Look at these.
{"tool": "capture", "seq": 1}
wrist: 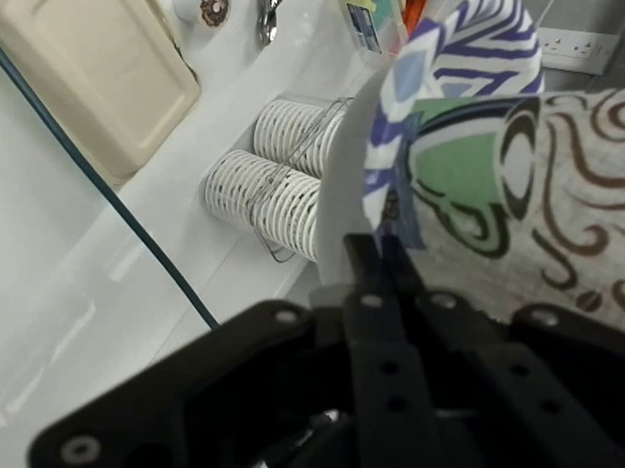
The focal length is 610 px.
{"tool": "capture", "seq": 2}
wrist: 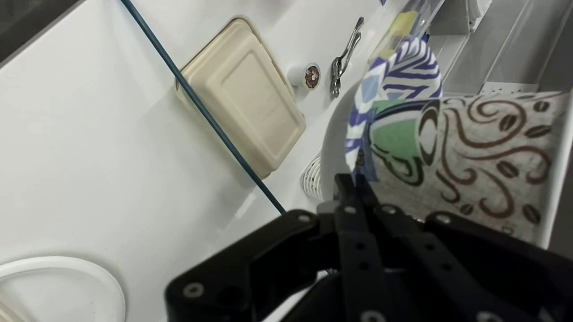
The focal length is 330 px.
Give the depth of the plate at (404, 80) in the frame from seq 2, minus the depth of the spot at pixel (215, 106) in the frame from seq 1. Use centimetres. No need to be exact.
-53
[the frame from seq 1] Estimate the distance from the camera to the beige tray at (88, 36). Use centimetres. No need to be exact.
49
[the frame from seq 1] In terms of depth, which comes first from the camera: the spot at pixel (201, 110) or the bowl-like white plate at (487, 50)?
bowl-like white plate at (487, 50)
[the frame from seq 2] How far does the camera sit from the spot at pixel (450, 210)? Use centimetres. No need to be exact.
15
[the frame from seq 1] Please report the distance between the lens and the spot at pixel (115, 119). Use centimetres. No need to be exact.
53
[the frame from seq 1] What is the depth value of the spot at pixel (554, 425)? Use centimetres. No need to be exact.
9
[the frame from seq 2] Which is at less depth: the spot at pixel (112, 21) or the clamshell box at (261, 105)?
spot at pixel (112, 21)
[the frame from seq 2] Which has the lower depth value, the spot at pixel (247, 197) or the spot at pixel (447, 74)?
spot at pixel (247, 197)
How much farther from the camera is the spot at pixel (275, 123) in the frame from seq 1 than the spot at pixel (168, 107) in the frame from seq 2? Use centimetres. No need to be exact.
31
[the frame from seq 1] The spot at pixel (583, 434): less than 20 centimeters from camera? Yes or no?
yes
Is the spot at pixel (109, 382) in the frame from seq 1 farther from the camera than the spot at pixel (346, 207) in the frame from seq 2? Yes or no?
yes
